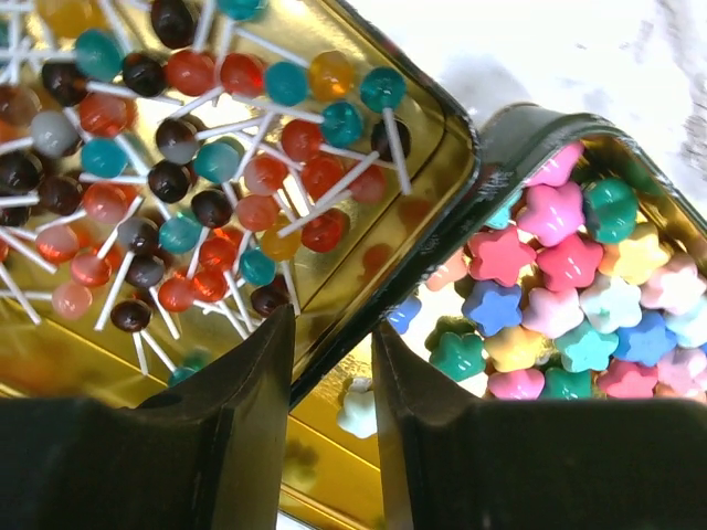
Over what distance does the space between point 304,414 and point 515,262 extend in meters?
0.117

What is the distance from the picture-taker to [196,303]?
0.171 meters

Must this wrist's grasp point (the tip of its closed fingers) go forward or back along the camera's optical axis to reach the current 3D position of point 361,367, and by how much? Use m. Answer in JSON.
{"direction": "forward", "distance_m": 0.040}

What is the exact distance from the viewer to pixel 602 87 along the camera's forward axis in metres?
0.148

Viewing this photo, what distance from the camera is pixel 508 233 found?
0.503 ft

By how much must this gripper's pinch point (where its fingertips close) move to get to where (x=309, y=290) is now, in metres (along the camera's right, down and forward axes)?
(-0.012, -0.011, 0.019)

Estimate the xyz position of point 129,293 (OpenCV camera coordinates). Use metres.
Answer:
(-0.091, 0.009, 0.173)

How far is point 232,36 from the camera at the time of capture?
13.5 cm

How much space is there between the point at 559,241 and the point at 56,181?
17.9 cm

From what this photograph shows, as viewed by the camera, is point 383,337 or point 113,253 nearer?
point 383,337

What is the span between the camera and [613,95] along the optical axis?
0.149 m

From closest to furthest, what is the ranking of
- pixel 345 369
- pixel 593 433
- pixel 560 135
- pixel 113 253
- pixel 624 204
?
1. pixel 593 433
2. pixel 560 135
3. pixel 624 204
4. pixel 113 253
5. pixel 345 369

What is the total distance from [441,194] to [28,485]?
13.6 centimetres

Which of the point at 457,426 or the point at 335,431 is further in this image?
the point at 335,431

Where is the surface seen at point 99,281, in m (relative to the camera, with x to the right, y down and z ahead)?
(-0.098, 0.004, 0.164)

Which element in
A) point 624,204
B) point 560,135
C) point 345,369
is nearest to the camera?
point 560,135

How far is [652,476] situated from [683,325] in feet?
0.559

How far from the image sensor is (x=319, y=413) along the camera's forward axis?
20.1 cm

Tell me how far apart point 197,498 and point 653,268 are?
164 millimetres

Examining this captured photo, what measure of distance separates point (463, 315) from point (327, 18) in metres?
0.115

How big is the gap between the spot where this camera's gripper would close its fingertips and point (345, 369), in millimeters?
48

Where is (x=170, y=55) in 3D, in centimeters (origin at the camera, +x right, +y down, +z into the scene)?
(-5.9, -6.8, 13.6)

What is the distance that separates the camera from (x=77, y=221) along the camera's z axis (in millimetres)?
159

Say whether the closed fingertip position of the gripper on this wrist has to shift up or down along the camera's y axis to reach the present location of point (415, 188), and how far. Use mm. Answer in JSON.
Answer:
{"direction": "up", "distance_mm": 47}

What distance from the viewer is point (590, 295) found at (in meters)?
0.163

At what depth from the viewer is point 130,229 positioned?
0.510ft

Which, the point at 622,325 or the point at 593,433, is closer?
the point at 593,433
